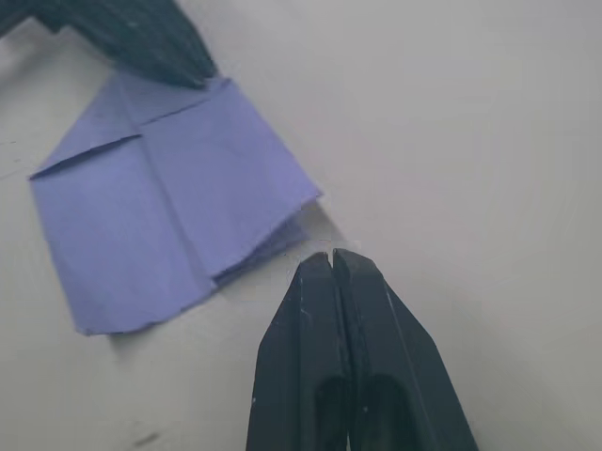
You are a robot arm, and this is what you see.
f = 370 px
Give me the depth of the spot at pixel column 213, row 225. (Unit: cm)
approx. 11.5cm
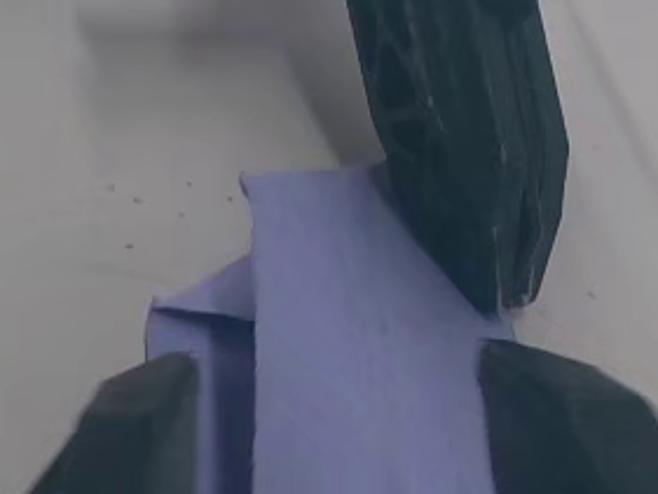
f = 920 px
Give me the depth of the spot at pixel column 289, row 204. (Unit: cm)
approx. 16.3cm
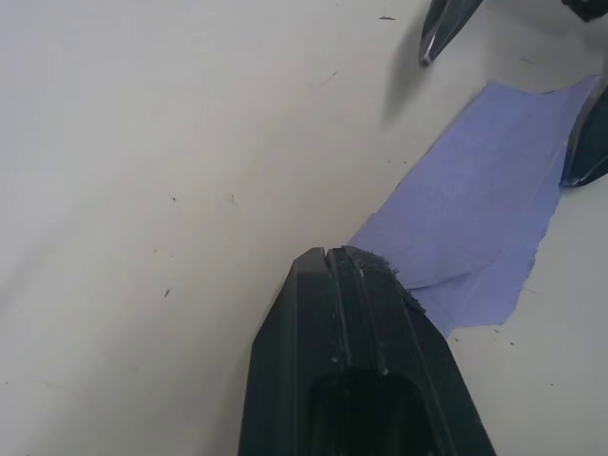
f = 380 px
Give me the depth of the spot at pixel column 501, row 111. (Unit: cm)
approx. 13.2cm
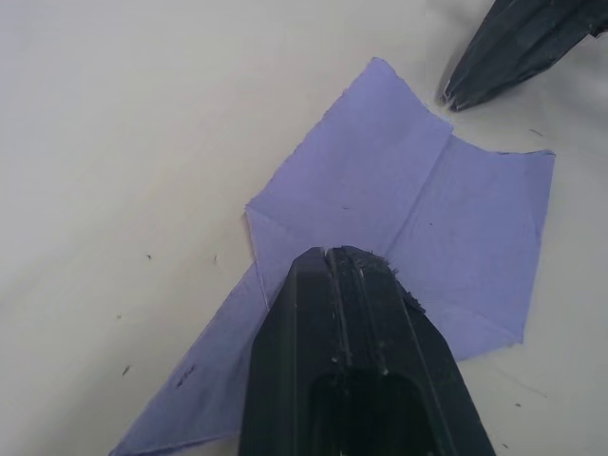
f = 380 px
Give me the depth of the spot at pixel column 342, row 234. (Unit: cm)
approx. 10.6cm
